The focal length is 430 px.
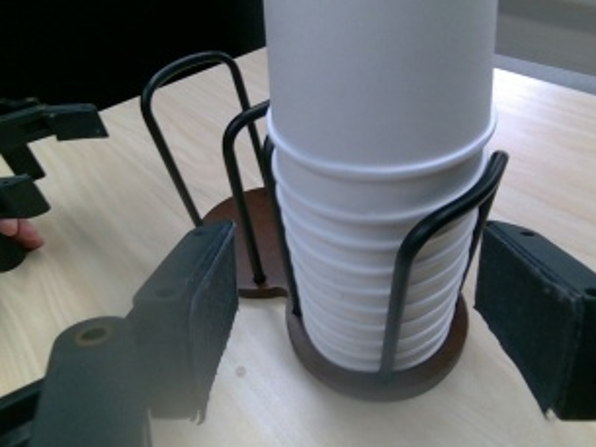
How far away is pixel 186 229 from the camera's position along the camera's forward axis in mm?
343

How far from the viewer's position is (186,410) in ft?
0.248

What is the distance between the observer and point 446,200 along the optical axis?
14.5 centimetres

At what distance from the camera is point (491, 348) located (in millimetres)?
237

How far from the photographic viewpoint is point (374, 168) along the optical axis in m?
0.136

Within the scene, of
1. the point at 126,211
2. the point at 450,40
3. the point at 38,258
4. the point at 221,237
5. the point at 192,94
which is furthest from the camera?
the point at 192,94

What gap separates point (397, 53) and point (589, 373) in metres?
0.088

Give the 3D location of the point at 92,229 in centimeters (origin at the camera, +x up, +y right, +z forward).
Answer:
(-0.5, -16.8, 35.6)

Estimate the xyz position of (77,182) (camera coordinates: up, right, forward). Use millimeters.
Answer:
(39, -208, 411)

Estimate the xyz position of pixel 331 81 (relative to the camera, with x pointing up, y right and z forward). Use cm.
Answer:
(4.2, 1.0, 12.4)

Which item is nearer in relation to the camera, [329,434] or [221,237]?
[221,237]

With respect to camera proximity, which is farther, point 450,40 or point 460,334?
point 460,334

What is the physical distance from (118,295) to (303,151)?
0.213 meters

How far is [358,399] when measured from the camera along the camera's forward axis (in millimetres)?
225

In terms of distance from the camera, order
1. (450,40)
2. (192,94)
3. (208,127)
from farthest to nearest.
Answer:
(192,94) → (208,127) → (450,40)

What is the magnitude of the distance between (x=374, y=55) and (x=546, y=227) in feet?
0.816

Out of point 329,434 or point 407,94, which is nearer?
point 407,94

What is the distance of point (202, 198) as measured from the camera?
1.214 ft

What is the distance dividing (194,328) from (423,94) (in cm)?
9.2

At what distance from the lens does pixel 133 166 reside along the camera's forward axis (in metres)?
0.421

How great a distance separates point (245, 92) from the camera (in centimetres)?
28.5

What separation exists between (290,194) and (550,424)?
6.85 inches

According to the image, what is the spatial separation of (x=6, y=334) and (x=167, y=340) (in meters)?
0.280
